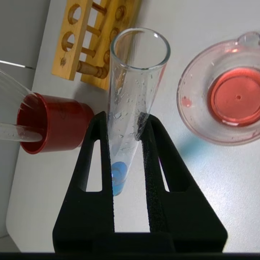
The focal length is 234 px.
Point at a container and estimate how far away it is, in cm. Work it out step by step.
Location: (192, 108)
Edge pixels: (217, 43), (252, 141)
Apparent size = √((252 − 217)² + (141 − 43)²) = 104 px
Real size ≈ 10.2 cm
Distance from the camera = focal length × real size / apparent size = 234 × 10.2 / 104 = 22.9 cm
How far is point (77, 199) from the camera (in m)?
0.08
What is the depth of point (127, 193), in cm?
31.5
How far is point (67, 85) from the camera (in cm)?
40.0
